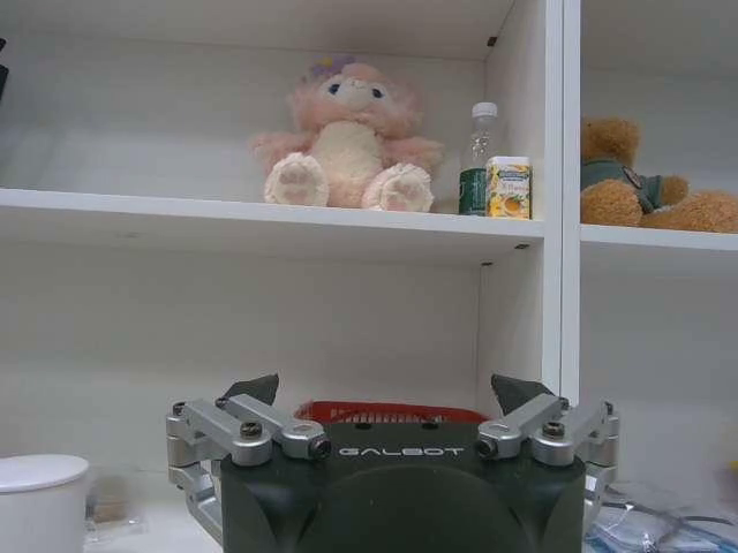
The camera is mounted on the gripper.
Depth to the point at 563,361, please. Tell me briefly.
Roughly 0.448 metres.

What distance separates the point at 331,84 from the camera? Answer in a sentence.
I'd say 0.610 metres.

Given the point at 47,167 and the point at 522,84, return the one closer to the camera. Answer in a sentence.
The closer one is the point at 522,84.

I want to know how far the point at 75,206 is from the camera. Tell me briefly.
0.453 metres, roughly.

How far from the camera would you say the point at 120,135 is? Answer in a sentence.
It's about 0.708 metres away.

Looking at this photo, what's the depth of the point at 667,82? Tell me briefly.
Estimated at 0.735 metres.

